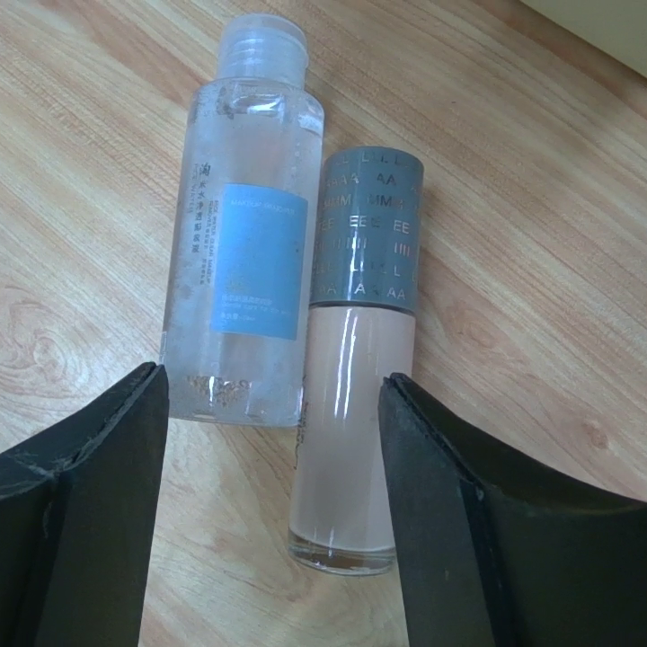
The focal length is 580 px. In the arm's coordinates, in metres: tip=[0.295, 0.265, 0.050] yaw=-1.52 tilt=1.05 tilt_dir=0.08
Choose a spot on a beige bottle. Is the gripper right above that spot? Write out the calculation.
Beige bottle: pixel (364, 288)
Where the gripper would land: (276, 388)
Gap right in the image ≈ 0.023 m
Gap up in the image ≈ 0.027 m
Image right, in the arm's axes = (cos(yaw), sin(yaw)) = (cos(-1.52), sin(-1.52)) = (0.051, -0.999)
Image up, in the arm's axes = (-sin(yaw), cos(yaw)) = (0.999, 0.051)
Move = gap right * image right + gap up * image up = 0.023 * (0.051, -0.999) + 0.027 * (0.999, 0.051) = (0.028, -0.022) m
Target = tip + move = (0.295, 0.265) + (0.028, -0.022) = (0.323, 0.243) m
Distance to move = sqrt(0.028^2 + (-0.022)^2) = 0.036 m
Lined up (within 0.02 m)? 0.036 >= 0.02, so no
